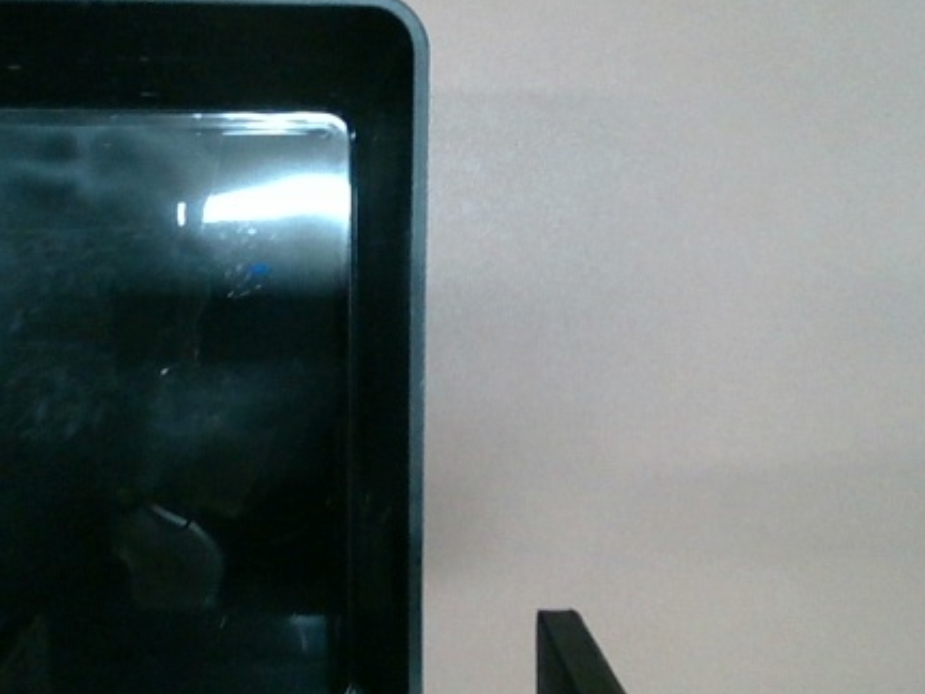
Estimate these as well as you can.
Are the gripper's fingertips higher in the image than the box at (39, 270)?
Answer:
no
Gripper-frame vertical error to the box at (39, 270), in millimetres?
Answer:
up by 64
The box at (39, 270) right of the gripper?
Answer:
no
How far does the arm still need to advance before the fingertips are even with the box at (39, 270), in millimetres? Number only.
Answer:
140
